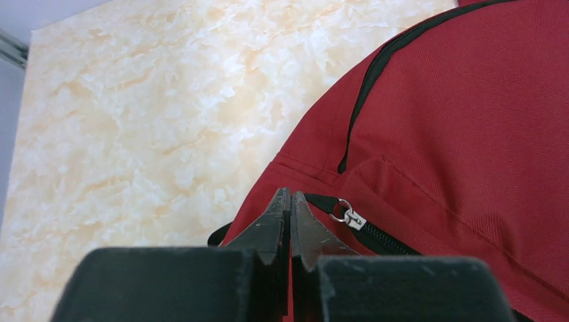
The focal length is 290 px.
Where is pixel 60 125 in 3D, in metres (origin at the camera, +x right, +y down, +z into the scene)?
(-0.325, -0.050, 0.406)

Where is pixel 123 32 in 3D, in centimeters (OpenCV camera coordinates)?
(-25.6, -19.8, 44.3)

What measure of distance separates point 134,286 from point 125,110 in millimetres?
418

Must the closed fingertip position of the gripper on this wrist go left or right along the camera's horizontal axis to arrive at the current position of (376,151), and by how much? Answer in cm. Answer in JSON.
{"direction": "right", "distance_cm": 6.0}

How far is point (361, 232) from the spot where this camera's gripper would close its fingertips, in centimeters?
5.3

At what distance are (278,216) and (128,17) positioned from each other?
49.2 centimetres

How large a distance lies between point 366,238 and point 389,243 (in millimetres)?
13

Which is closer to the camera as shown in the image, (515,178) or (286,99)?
(515,178)

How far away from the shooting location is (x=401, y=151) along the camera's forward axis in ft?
0.637

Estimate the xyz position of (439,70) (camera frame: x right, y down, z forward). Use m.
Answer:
(0.107, -0.065, 0.206)

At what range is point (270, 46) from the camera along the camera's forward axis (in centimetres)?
36.8

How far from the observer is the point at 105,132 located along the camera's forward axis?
1.255 feet

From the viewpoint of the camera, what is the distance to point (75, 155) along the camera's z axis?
381 millimetres

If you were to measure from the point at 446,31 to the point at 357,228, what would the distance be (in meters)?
0.159

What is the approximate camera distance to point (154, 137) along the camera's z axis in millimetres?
361

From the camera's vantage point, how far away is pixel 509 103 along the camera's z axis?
18.0 centimetres

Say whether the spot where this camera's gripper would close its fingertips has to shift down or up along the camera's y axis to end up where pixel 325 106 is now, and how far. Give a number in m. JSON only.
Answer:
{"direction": "up", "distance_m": 0.061}

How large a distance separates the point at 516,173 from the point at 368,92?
0.106 meters

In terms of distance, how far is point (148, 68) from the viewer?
404 mm

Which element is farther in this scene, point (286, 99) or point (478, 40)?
point (286, 99)

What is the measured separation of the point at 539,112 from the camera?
6.87 inches

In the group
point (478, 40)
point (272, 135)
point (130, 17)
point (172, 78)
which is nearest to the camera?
point (478, 40)

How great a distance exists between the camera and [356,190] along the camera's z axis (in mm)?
183

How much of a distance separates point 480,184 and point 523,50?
9.6cm

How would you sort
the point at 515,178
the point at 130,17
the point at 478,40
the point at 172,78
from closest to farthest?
the point at 515,178 → the point at 478,40 → the point at 172,78 → the point at 130,17

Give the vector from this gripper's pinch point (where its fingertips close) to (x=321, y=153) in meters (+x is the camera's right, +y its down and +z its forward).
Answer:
(0.024, -0.025, 0.069)
